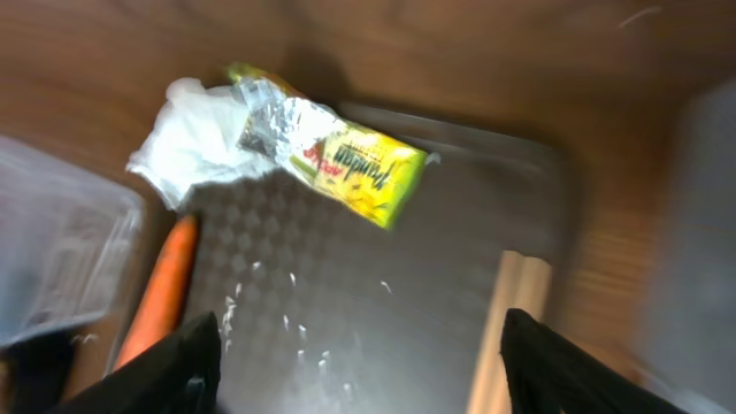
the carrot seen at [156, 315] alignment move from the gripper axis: Left 155 mm, then down 117 mm.
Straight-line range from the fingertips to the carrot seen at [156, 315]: 241 mm.
